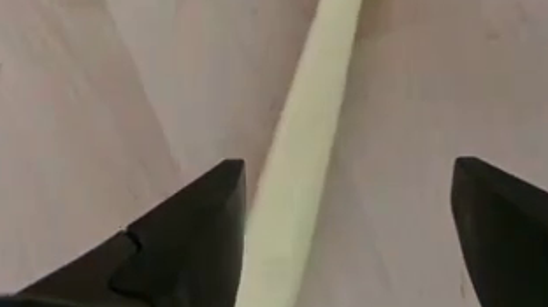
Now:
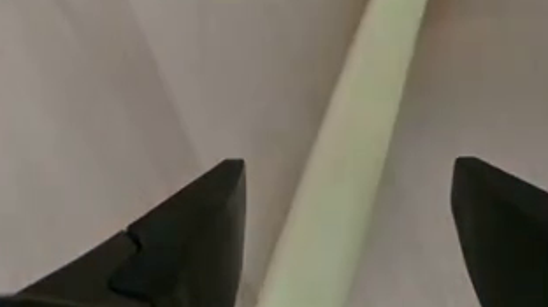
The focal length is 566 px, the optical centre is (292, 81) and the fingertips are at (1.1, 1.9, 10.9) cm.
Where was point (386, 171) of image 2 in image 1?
[332, 165]
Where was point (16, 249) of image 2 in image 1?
[14, 251]
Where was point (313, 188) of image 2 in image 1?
[270, 179]
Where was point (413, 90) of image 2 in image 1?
[351, 95]
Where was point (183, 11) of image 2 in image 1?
[161, 34]
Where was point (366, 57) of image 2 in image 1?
[309, 66]
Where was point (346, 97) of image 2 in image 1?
[295, 100]
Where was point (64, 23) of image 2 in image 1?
[60, 48]
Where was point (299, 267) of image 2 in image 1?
[261, 247]
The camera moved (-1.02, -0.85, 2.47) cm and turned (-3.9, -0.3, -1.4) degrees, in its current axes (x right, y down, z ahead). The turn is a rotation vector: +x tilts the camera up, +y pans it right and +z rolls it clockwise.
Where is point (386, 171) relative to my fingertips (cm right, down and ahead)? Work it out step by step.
Same point in image 1: (332, 165)
Lens distortion: small
With the camera's turn undone = (332, 165) rotated by (3.9, 0.3, 1.4) degrees = (333, 127)
Parallax in x = 333 − 386 = -53 px
Pixels from centre = 333 − 292 = 41 px
Depth = (focal length × move right − pixels from centre × move ahead) / parallax = (566 × (-1.02) − 41 × 2.47) / (-53) = (-577.32 − 101.27) / (-53) = -678.59 / (-53) = 12.8 cm
Right of the camera = (x − centre x) × depth / focal length = (386 − 292) × 12.8 / 566 = 2.1 cm
Down from the camera = (y − centre y) × depth / focal length = (171 − 81) × 12.8 / 566 = 2.0 cm
Offset = (right, down, depth) − fingertips = (2.1, 2.0, 12.8) − (1.1, 1.9, 10.9) = (1.0, 0.1, 1.9) cm
Between the fingers? no
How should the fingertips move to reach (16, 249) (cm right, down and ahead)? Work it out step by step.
Same point in image 1: (14, 251)
Lens distortion: small
With the camera's turn undone = (14, 251) rotated by (3.9, 0.3, 1.4) degrees = (19, 203)
Parallax in y = 203 − 249 = -46 px
Pixels from centre = 203 − 81 = 122 px
Depth = (focal length × move down − pixels from centre × move ahead) / parallax = (566 × (-0.85) − 122 × 2.47) / (-46) = (-481.1 − 301.34) / (-46) = -782.44 / (-46) = 17.0 cm
Right of the camera = (x − centre x) × depth / focal length = (16 − 292) × 17.0 / 566 = -8.3 cm
Down from the camera = (y − centre y) × depth / focal length = (249 − 81) × 17.0 / 566 = 5.0 cm
Offset = (right, down, depth) − fingertips = (-8.3, 5.0, 17.0) − (1.1, 1.9, 10.9) = (-9.4, 3.1, 6.1) cm
Between the fingers? no
